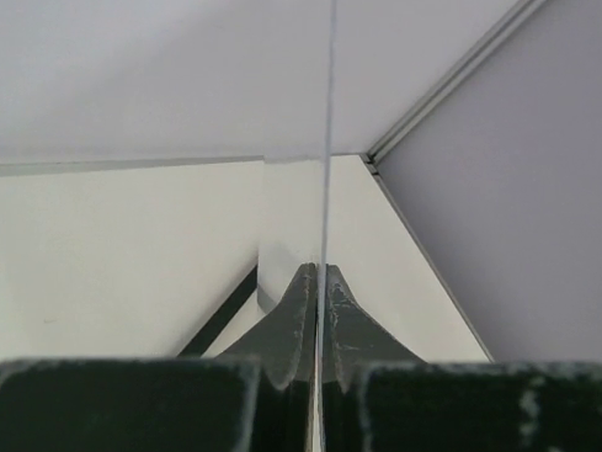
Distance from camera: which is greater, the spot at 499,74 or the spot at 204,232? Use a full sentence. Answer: Checking the spot at 499,74 against the spot at 204,232, the farther from the camera turns out to be the spot at 499,74.
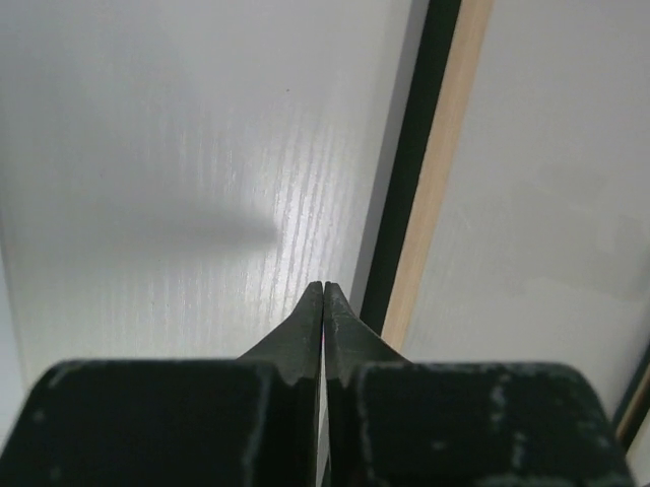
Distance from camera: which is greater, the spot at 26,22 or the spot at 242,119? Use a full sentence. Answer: Checking the spot at 26,22 against the spot at 242,119, the farther from the camera turns out to be the spot at 242,119.
